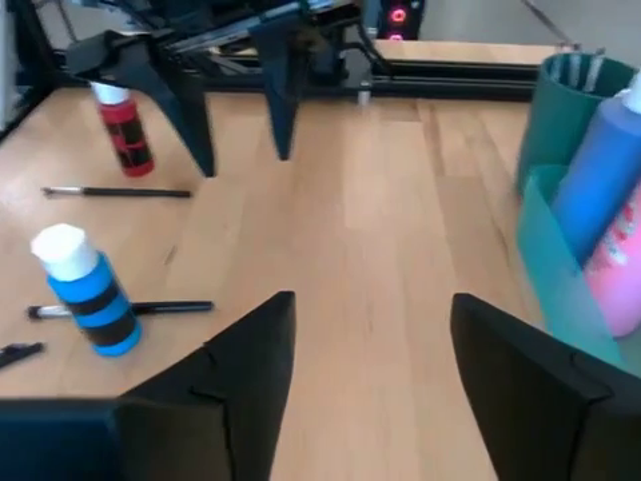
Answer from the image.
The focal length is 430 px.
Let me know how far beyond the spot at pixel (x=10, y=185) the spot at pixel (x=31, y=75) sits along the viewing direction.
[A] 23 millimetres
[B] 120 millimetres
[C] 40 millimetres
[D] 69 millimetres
[B]
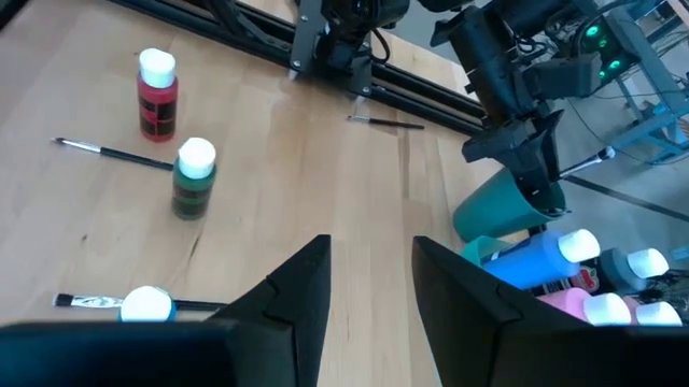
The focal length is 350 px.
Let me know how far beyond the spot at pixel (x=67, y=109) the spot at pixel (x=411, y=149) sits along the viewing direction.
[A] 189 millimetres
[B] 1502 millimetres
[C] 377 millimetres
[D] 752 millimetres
[A]
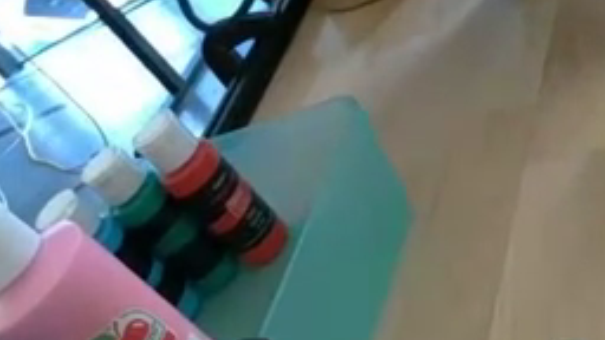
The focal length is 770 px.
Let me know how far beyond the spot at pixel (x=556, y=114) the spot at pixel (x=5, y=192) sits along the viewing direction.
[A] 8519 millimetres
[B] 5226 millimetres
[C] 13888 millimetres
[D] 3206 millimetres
[D]
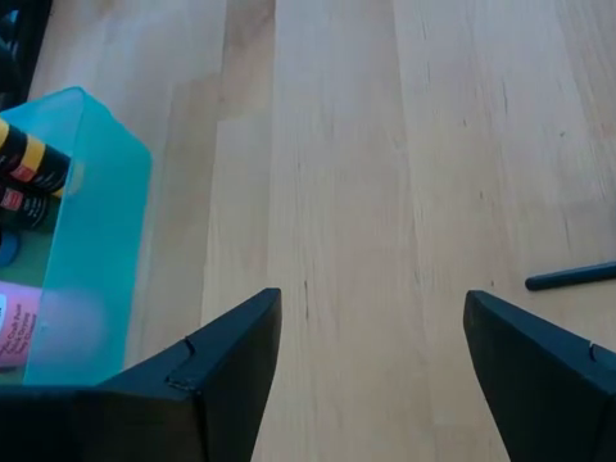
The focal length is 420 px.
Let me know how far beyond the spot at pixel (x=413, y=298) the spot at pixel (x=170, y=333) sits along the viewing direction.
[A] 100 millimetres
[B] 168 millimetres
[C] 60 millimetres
[C]
